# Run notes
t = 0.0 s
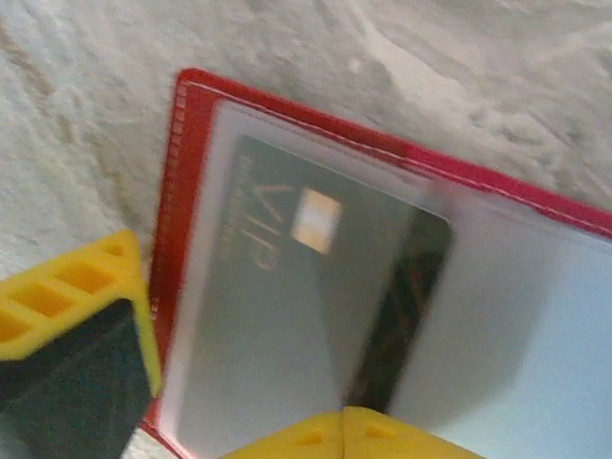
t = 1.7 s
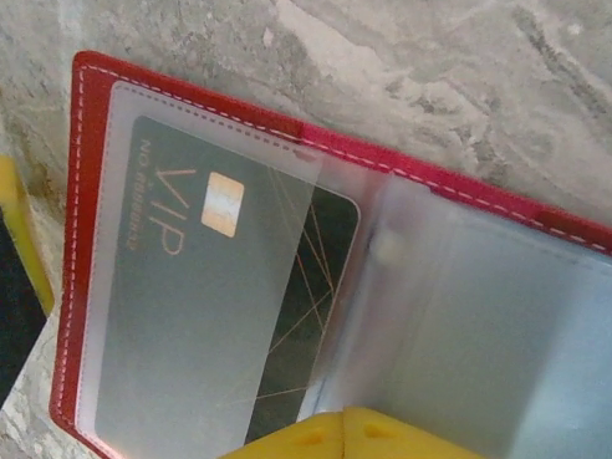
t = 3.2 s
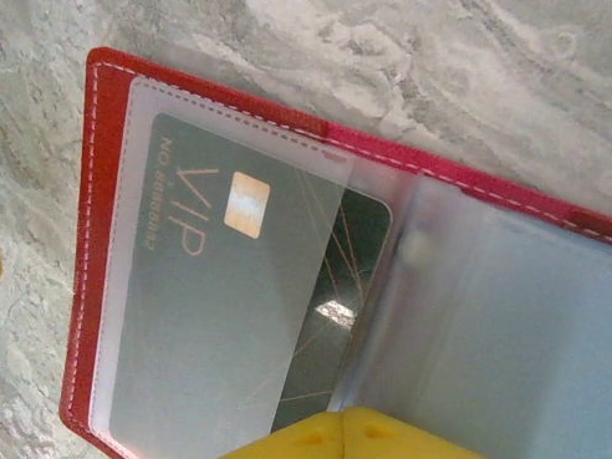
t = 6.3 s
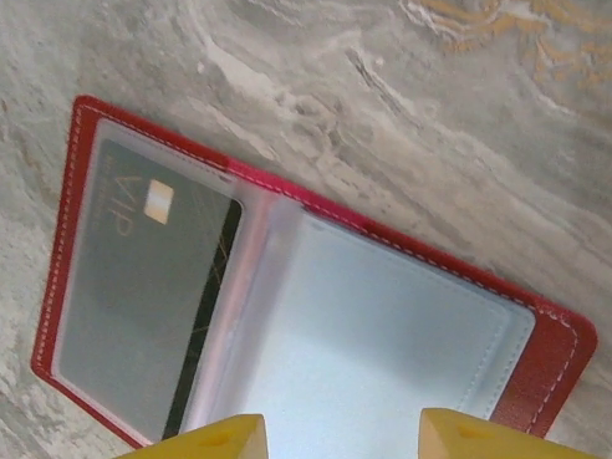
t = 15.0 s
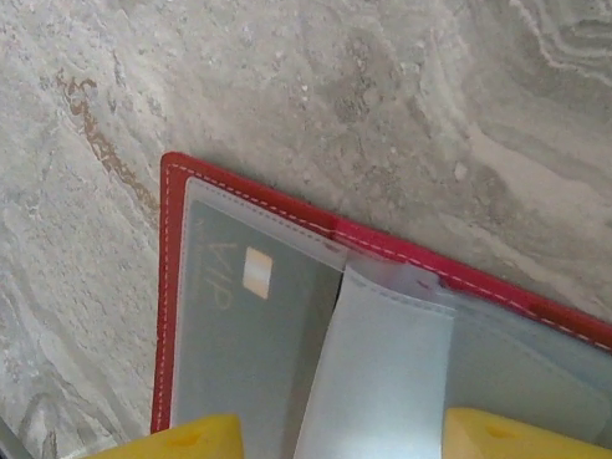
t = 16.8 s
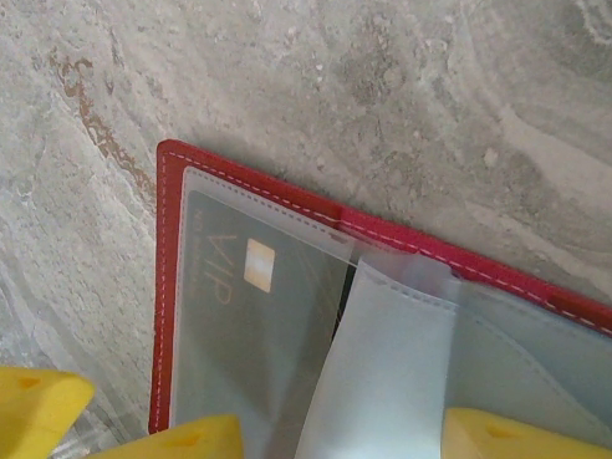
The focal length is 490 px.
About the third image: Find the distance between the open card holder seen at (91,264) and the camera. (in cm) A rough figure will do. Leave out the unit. 13
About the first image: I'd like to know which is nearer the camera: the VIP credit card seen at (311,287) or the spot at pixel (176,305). VIP credit card seen at (311,287)
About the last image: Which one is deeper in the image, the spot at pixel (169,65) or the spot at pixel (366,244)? spot at pixel (169,65)
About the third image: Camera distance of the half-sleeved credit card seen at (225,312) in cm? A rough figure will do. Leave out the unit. 11
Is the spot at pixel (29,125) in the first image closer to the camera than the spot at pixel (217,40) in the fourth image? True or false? false
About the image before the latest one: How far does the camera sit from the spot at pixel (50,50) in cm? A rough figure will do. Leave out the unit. 18
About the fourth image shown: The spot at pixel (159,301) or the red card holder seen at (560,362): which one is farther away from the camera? spot at pixel (159,301)
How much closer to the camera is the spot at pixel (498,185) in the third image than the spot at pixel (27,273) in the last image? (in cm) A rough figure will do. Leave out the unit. 15
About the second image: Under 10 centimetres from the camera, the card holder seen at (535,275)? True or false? true
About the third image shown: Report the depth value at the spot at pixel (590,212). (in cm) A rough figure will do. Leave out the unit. 7
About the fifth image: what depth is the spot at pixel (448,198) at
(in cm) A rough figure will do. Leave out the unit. 9
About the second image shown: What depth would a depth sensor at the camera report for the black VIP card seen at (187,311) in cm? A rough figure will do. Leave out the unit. 11
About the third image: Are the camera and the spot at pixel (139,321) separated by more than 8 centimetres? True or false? true
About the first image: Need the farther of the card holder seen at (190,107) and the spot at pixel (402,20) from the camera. card holder seen at (190,107)
